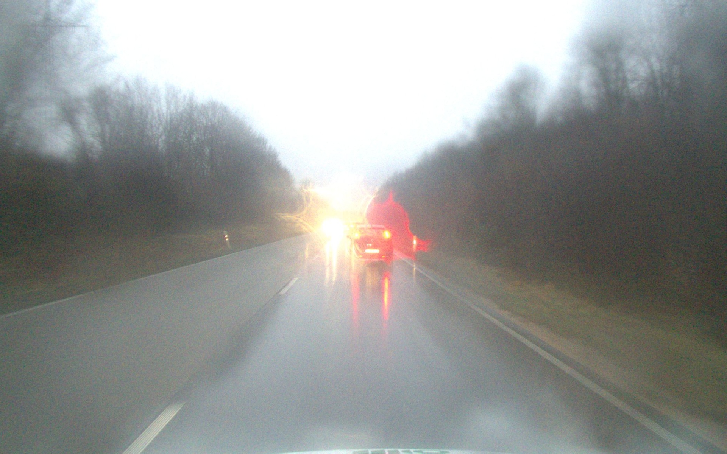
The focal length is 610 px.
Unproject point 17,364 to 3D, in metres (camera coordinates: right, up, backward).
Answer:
(-3.73, -1.44, -6.50)

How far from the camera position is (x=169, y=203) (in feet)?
116

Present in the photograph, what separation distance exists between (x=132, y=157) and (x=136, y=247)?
5970 mm

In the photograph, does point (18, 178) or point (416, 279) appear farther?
point (416, 279)

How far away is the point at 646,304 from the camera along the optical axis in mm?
15316

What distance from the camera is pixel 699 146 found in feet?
51.5

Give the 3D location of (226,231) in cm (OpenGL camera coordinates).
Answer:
(-719, -40, -3073)

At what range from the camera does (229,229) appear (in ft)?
101

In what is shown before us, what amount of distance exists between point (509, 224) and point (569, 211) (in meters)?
8.77

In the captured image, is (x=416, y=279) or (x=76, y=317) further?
(x=416, y=279)

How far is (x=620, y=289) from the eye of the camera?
16.3 m

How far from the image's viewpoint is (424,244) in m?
31.3

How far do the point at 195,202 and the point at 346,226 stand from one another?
21.4 metres

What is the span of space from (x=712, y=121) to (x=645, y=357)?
1003 centimetres

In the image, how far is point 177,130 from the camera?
42283mm

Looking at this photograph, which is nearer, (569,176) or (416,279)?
(569,176)

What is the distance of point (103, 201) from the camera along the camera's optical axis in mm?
25213

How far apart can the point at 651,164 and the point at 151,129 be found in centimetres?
2735

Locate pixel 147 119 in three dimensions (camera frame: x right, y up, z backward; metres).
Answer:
(-14.53, 6.46, -39.96)

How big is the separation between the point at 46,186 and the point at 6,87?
323 centimetres

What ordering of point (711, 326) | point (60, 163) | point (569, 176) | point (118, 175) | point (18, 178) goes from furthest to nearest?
point (118, 175)
point (60, 163)
point (569, 176)
point (18, 178)
point (711, 326)

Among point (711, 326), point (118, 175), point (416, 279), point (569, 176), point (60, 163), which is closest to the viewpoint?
point (711, 326)

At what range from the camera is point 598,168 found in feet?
64.8
